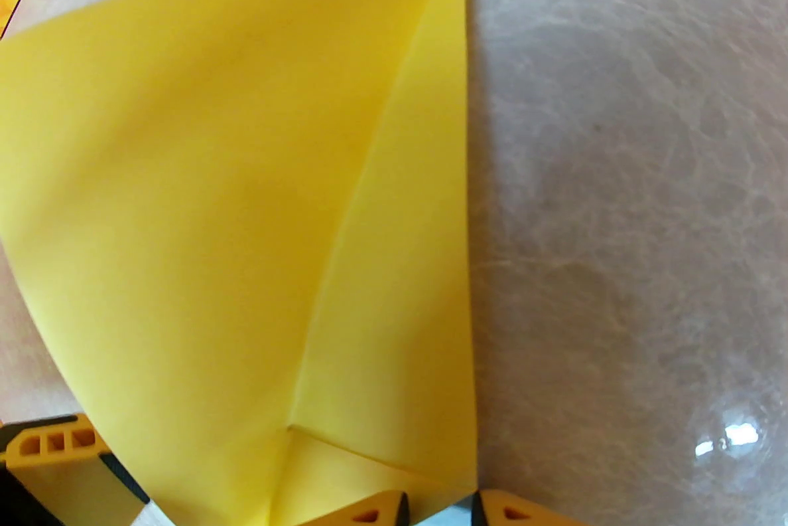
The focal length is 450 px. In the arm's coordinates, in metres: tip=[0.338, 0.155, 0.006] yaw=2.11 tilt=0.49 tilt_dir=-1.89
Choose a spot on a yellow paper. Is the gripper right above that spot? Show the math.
Yellow paper: at (234, 161)
Spot straight below the gripper: (443, 490)
Gap right in the image ~ -0.044 m
Gap up in the image ~ 0.073 m
Image right, in the arm's axes = (cos(yaw), sin(yaw)) = (cos(2.11), sin(2.11)) = (-0.513, 0.858)
Image up, in the arm's axes = (-sin(yaw), cos(yaw)) = (-0.858, -0.513)
Move = gap right * image right + gap up * image up = -0.044 * (-0.513, 0.858) + 0.073 * (-0.858, -0.513) = (-0.040, -0.075) m
New position = tip + move = (0.338, 0.155) + (-0.040, -0.075) = (0.298, 0.080) m
Length of the move = sqrt((-0.040)**2 + (-0.075)**2) = 0.085 m
Lined up (within 0.02 m)? 0.085 >= 0.02, so no
